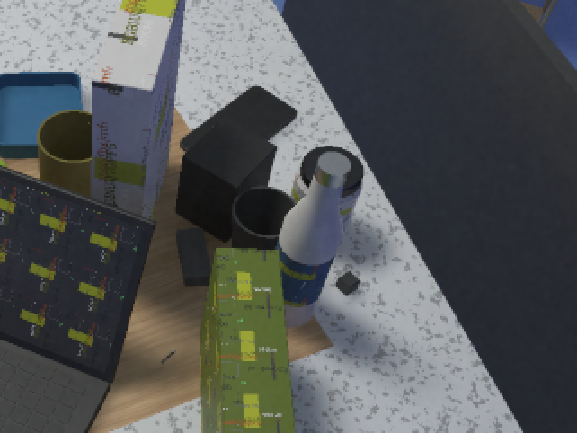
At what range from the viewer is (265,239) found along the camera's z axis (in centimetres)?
98.5

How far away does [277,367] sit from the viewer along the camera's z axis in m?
0.794

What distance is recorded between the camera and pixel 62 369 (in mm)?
911

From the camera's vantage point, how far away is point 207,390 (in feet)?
2.868

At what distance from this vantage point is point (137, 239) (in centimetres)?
85.5

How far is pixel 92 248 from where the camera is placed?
34.11 inches

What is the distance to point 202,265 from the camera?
3.363ft

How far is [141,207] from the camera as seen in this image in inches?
36.10

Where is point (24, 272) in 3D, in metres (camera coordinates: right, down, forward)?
(-0.266, 0.055, 0.888)

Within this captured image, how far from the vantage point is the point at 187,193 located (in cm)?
105.2
